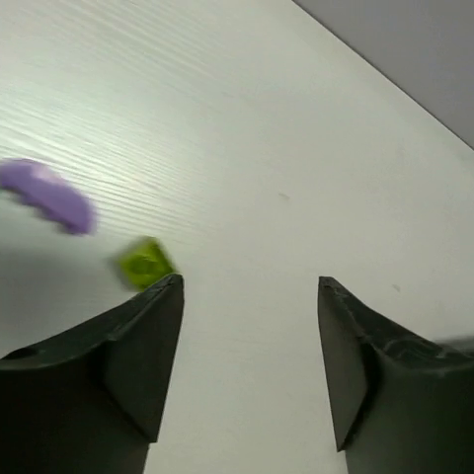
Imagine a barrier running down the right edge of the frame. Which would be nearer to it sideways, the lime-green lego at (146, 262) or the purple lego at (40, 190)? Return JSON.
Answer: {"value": "the lime-green lego"}
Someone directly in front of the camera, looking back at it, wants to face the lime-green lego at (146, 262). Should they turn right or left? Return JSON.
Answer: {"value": "right"}
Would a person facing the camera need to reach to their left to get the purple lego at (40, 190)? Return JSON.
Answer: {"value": "no"}
